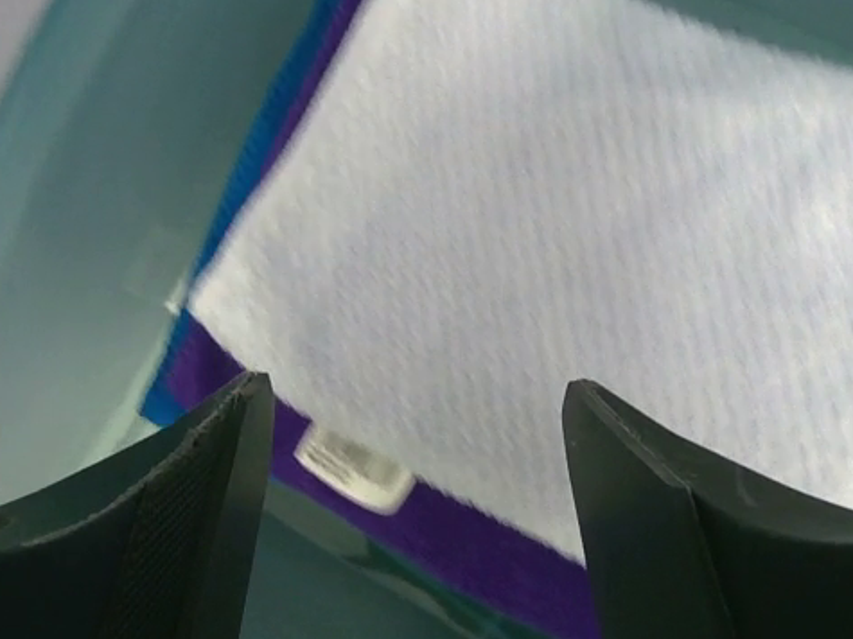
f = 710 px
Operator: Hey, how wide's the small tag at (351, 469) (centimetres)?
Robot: Approximately 1.4 cm
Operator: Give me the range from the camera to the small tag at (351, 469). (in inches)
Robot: Approximately 7.6 in
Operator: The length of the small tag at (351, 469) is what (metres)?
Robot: Approximately 0.032 m
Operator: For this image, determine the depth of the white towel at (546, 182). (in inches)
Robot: Approximately 7.7 in
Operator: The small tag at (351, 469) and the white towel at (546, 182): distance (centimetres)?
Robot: Approximately 9.6 cm
